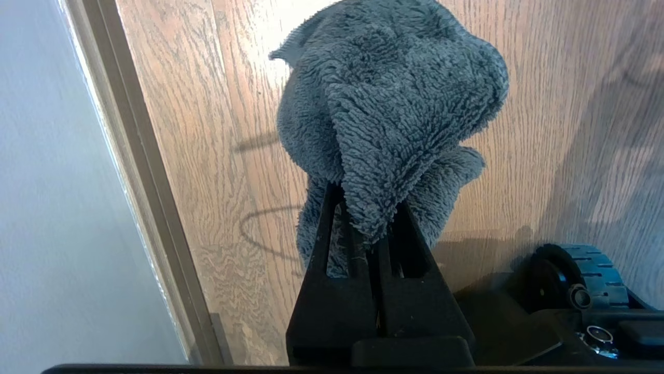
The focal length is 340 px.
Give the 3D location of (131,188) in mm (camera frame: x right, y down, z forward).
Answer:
(-260, -5, 431)

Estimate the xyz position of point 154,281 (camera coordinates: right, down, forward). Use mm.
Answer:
(-257, 129, 482)

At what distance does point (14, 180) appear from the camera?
300 mm

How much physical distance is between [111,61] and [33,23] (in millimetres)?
81

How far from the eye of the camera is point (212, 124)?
469 mm

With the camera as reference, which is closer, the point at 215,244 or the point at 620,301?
the point at 620,301

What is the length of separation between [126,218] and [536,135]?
0.563m

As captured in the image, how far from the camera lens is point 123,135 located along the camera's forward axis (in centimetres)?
41.3

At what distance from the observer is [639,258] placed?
0.542m

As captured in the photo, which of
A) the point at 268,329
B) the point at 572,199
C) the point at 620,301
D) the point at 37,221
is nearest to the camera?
the point at 37,221

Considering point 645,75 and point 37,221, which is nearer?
point 37,221

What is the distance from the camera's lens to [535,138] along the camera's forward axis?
1.544 feet

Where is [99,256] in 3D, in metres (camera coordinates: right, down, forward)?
(-0.273, 0.075, 0.391)

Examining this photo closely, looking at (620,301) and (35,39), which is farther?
(620,301)

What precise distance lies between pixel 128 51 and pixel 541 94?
54.2 centimetres

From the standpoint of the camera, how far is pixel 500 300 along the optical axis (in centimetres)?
54.0

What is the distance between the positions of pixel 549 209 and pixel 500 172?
0.106 metres

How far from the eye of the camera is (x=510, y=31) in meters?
0.415

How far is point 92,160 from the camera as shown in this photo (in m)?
0.381

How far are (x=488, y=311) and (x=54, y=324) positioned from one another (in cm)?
55.2

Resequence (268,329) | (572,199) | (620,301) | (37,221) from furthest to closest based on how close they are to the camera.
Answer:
(268,329) > (572,199) > (620,301) > (37,221)

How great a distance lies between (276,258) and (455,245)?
0.964 ft

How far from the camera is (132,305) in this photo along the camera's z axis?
440mm
